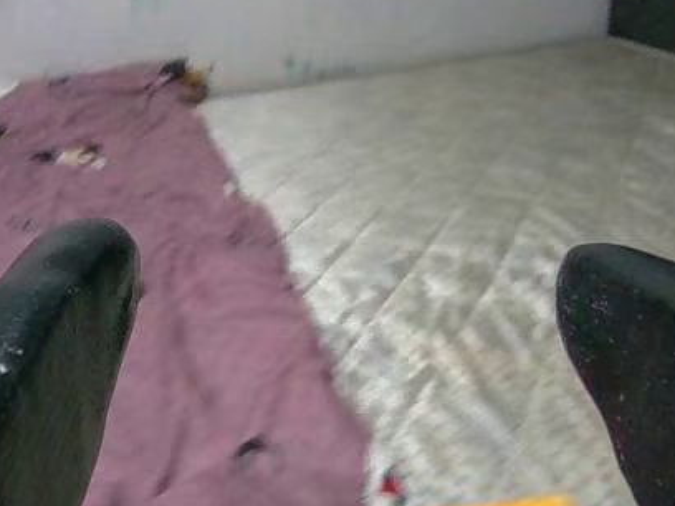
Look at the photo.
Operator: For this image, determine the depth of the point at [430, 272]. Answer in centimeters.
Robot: That's 81.9 cm.
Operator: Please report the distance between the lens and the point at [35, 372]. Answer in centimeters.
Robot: Close to 6.6 cm.
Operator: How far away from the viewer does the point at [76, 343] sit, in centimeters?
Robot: I'd estimate 7.7 cm.
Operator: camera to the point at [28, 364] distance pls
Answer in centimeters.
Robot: I'd say 6.5 cm.
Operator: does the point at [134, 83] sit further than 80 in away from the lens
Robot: No.
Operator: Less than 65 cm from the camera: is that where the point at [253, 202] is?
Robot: No.
